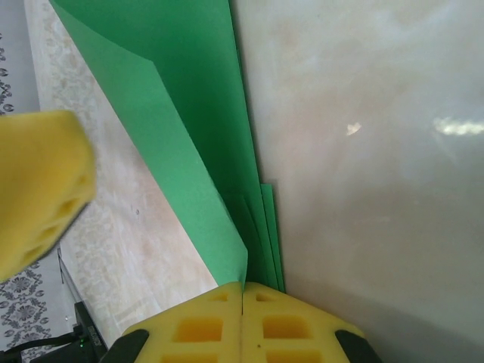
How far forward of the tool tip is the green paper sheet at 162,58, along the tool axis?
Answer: approximately 39 mm
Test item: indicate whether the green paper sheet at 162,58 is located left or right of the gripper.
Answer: left
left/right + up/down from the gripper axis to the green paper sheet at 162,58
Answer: left 27 mm, then up 67 mm
